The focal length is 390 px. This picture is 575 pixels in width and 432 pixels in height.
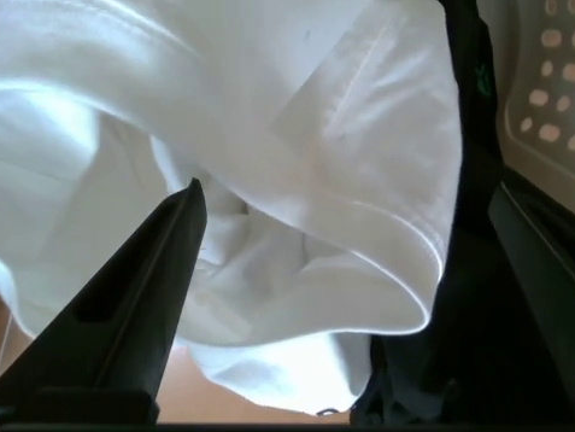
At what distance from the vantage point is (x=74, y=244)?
189 mm

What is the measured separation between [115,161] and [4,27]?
0.061 meters

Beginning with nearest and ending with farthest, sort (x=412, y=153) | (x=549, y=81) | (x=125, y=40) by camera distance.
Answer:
1. (x=125, y=40)
2. (x=412, y=153)
3. (x=549, y=81)

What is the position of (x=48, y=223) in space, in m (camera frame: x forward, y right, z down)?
(0.189, -0.109, 0.004)

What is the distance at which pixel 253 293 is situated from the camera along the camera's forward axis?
0.616 ft

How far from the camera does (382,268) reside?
162 mm

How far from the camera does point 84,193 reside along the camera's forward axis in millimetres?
188

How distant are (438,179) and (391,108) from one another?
0.039 meters

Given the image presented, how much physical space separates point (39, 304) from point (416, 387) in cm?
18.0

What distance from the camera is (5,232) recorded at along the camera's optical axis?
184 millimetres

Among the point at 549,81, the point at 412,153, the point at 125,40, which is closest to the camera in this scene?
the point at 125,40

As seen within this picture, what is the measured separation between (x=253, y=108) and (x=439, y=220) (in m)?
0.095

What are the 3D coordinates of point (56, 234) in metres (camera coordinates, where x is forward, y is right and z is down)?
(0.189, -0.106, 0.009)

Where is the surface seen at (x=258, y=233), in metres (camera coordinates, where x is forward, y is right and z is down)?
(0.178, -0.012, 0.008)

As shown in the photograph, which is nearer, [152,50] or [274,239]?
[152,50]

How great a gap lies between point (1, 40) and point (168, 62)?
62 millimetres

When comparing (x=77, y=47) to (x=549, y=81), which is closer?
(x=77, y=47)

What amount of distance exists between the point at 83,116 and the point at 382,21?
13.4 cm

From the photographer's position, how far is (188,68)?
0.502 feet

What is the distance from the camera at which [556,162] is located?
1.280 feet

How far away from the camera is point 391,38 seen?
0.172m

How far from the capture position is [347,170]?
0.571 feet

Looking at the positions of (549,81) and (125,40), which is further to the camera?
(549,81)
